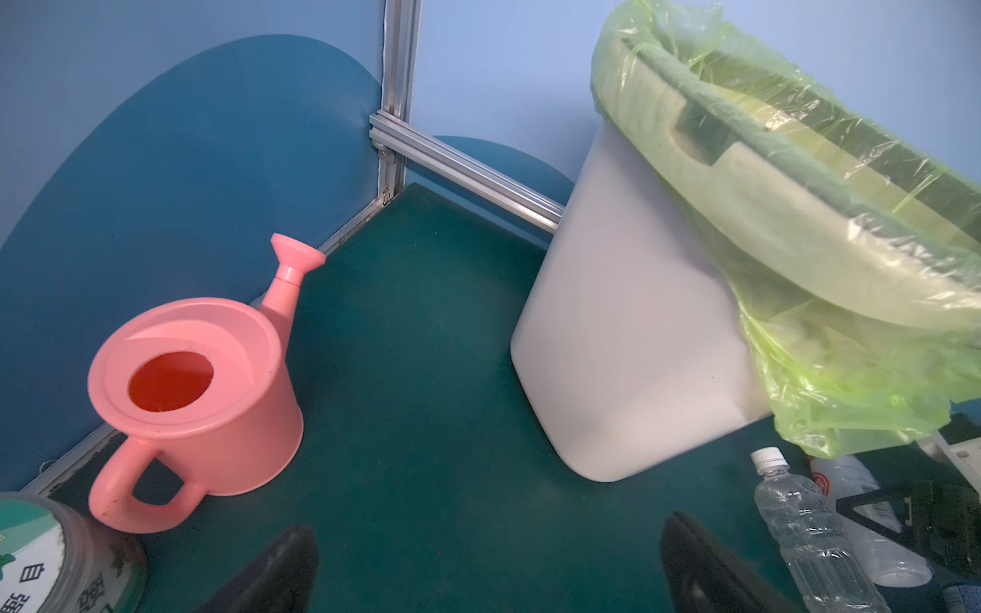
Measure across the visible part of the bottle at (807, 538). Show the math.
True size ≈ 7.3 cm
Endpoints: (781, 553), (840, 521)
Size in pixels = √((840 − 781)² + (553 − 521)²) = 67 px
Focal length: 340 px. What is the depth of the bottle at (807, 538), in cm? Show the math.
Distance from the camera = focal length × true size / size in pixels = 340 × 7.3 / 67 = 37.0 cm
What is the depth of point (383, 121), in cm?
47.2
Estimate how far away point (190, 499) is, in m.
0.24
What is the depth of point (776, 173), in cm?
13.4
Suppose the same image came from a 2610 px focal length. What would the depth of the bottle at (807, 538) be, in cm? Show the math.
Distance from the camera = focal length × true size / size in pixels = 2610 × 7.3 / 67 = 284.4 cm
